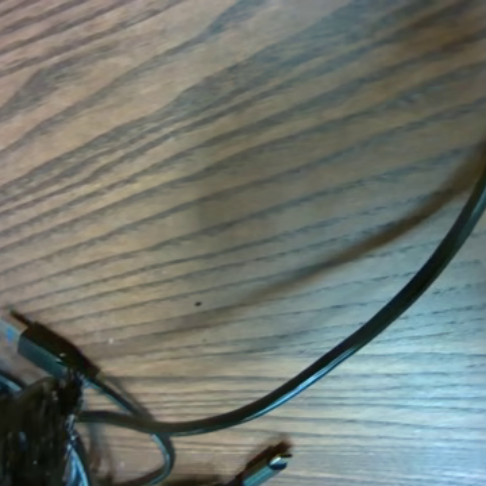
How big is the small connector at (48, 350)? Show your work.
True size ≈ 5.0 cm
Edges: (1, 319), (92, 379)
Apparent size = √((92 - 1)² + (379 - 319)²) = 109 px
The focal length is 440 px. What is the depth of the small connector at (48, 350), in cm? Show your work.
Depth = focal length · true size / apparent size = 440 · 5.0 / 109 = 20.2 cm
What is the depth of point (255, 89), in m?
0.125
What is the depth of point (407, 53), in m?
0.113
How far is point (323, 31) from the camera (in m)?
0.114
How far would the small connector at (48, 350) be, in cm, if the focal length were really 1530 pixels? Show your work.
Depth = focal length · true size / apparent size = 1530 · 5.0 / 109 = 70.2 cm
